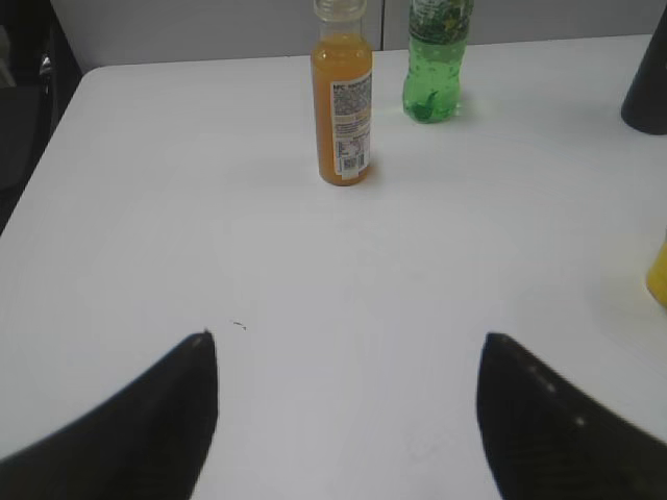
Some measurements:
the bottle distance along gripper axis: 344 mm
